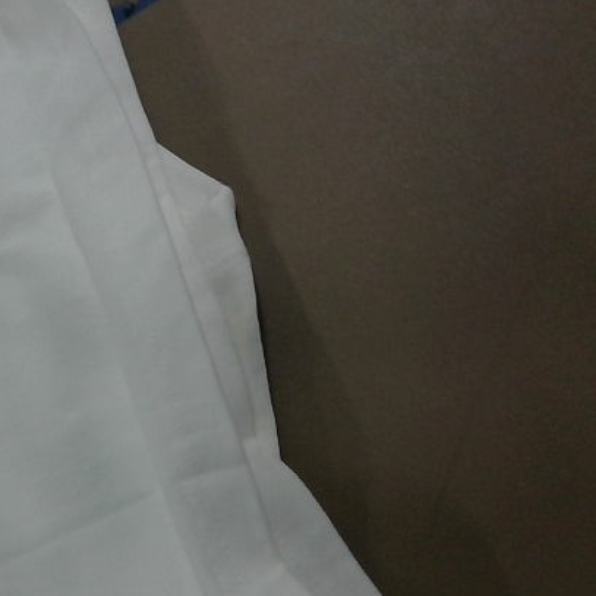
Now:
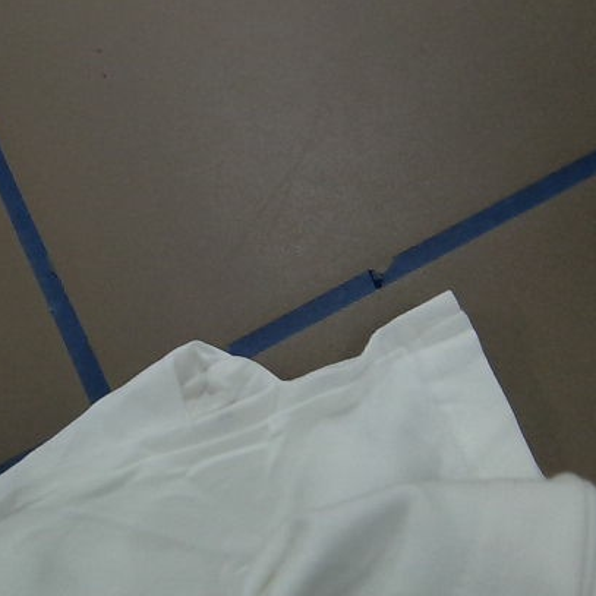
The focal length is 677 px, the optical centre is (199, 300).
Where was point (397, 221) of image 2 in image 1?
out of view
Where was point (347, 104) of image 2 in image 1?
out of view
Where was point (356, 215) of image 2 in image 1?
out of view
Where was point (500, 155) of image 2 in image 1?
out of view
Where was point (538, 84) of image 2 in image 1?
out of view
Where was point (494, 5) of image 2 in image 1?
out of view
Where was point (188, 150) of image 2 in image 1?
out of view
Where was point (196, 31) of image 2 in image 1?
out of view
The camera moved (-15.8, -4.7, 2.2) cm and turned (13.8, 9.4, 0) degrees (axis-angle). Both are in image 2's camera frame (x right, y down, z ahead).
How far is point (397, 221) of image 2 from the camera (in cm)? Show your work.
Same point in image 1: out of view, so can't triangulate
Estimated depth ≈ 29.6 cm
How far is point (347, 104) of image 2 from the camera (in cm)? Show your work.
Same point in image 1: out of view, so can't triangulate
Estimated depth ≈ 33.2 cm
